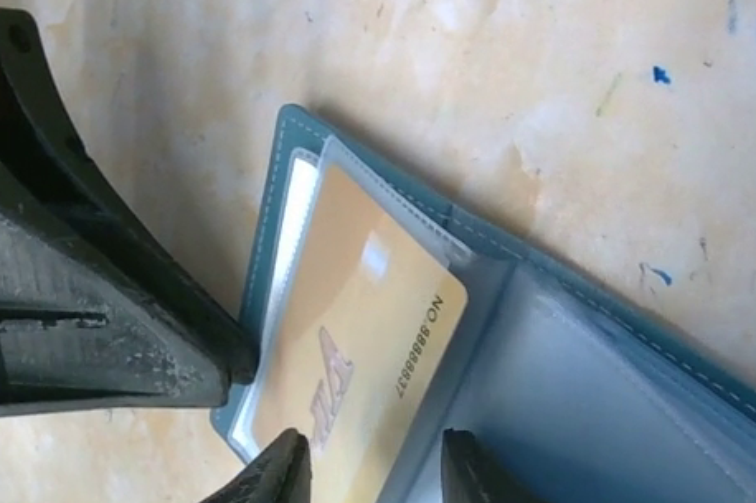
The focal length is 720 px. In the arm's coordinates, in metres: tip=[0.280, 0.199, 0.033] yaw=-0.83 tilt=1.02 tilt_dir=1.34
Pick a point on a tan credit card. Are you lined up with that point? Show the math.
Tan credit card: pixel (375, 302)
Spot straight below the gripper: (407, 436)
Offset right in the picture: about -0.008 m
Offset up in the picture: about 0.029 m
Picture right, in the arm's axes = (cos(yaw), sin(yaw)) = (cos(-0.83), sin(-0.83)) = (0.675, -0.738)
Picture up, in the arm's axes = (-sin(yaw), cos(yaw)) = (0.738, 0.675)
Move = offset right * picture right + offset up * picture up = -0.008 * (0.675, -0.738) + 0.029 * (0.738, 0.675) = (0.016, 0.025) m
Goal = tip + move = (0.280, 0.199) + (0.016, 0.025) = (0.296, 0.224) m
Distance to move = sqrt(0.016^2 + 0.025^2) = 0.030 m
Lined up (within 0.02 m)? 0.030 >= 0.02, so no
